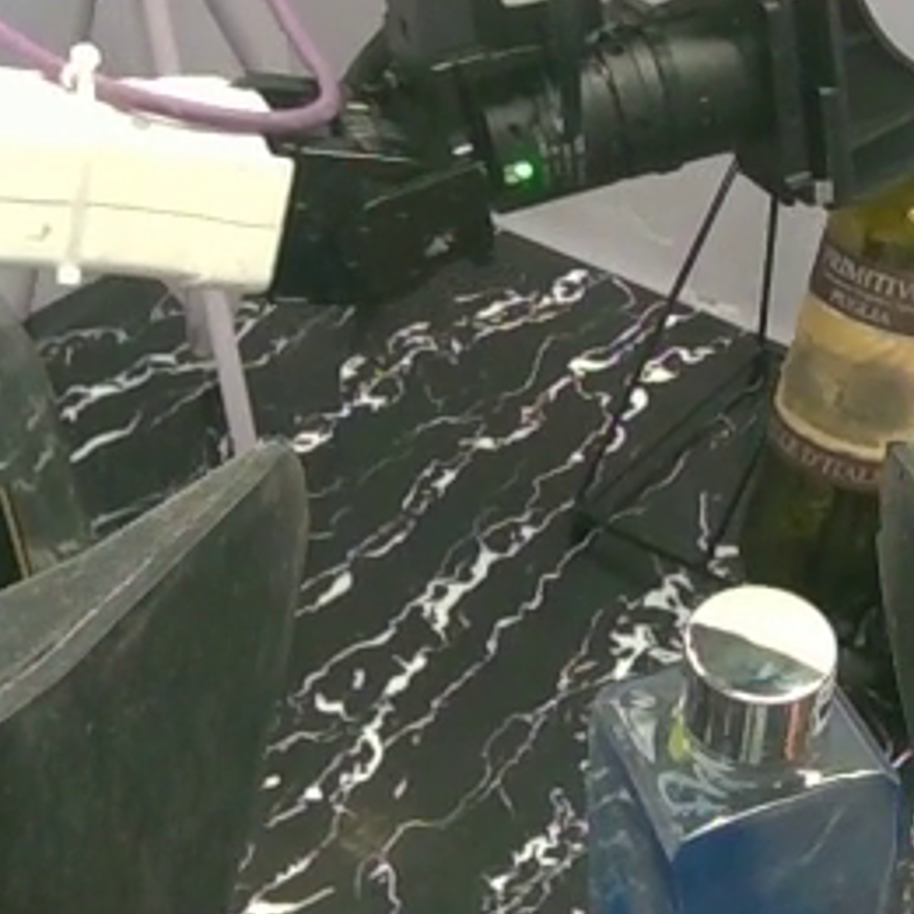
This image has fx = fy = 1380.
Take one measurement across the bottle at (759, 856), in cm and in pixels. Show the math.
Actual size ≈ 8.0 cm
Edges: (589, 855), (900, 858)
Size in the image = sqrt((900 - 589)^2 + (858 - 855)^2) = 311 px
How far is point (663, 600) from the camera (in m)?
0.730
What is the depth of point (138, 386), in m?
0.873
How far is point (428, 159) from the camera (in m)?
0.459
